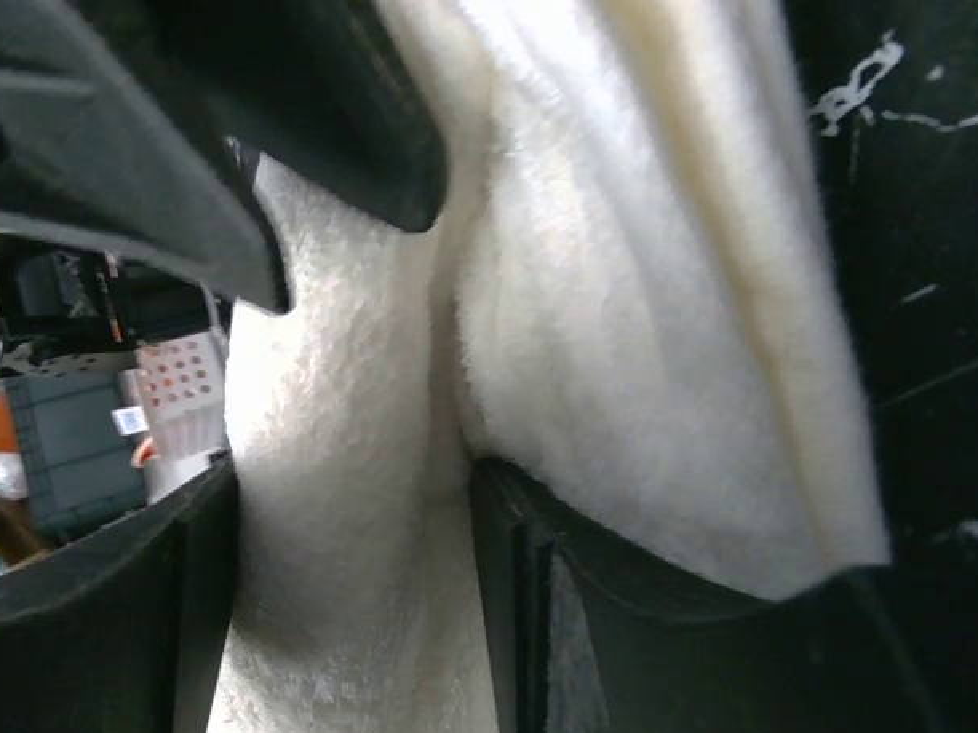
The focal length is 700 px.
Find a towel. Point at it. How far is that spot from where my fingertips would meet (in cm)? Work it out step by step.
Where the fingertips would meet: at (361, 470), depth ≈ 14.9 cm
Towel: at (595, 334), depth ≈ 10.0 cm
Ahead = object depth - fingertip depth = 10.0 - 14.9 = -4.9 cm
Right of the fingertips ≈ 3.6 cm
Down from the fingertips ≈ -2.5 cm
Straight-line distance = √(ahead² + right² + down²) = √((-4.9)² + 3.6² + (-2.5)²) = 6.6 cm
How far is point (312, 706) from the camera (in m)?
0.123
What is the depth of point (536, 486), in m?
0.118
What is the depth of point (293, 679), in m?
0.122
